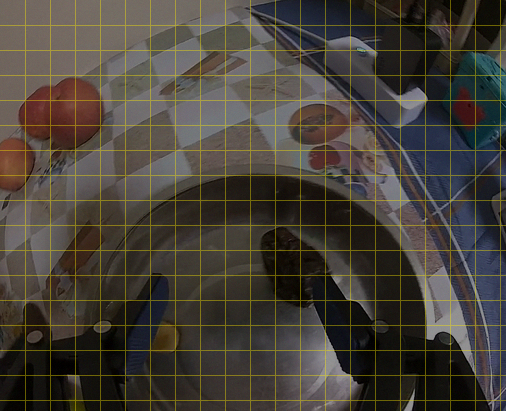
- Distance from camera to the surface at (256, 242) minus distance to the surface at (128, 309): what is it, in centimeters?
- 9.6 centimetres
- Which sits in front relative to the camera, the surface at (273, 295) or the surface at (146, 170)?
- the surface at (273, 295)
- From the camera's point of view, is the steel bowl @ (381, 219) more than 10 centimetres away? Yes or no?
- yes
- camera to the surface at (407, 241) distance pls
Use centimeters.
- 13.2 centimetres
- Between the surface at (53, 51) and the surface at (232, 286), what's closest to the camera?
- the surface at (232, 286)
